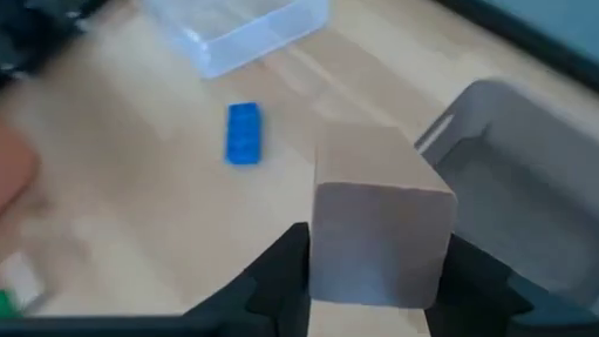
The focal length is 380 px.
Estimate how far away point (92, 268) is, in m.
0.390
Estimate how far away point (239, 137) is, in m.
0.393
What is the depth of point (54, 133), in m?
0.457
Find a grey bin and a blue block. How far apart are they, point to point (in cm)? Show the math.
Grey bin: pixel (558, 230), depth: about 33.4 cm
Blue block: pixel (243, 134), depth: about 39.5 cm
Difference across the image: about 30.6 cm
Depth difference = 39.5 - 33.4 = 6.1 cm
Distance = sqrt(difference across the image^2 + depth difference^2) = sqrt(30.6^2 + 6.1^2) = 31.2 cm
